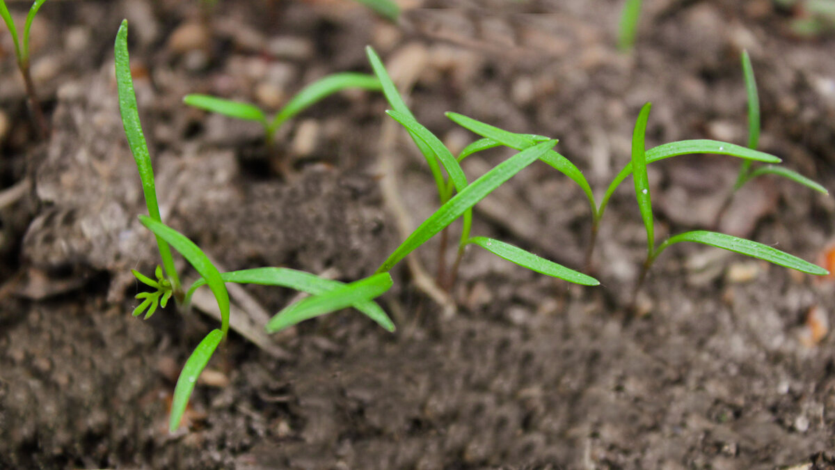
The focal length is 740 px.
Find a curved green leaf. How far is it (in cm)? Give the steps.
Location: (138, 142)
Edges: (121, 24), (176, 290)
Size in pixels = √((176 − 121)² + (290 − 24)²) = 272 px
Real size ≈ 2.7 cm
Distance = focal length × real size / size in pixels = 740 × 2.7 / 272 = 7.3 cm
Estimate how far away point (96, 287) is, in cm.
9.0
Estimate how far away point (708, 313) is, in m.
0.097
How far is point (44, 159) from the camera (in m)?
0.096
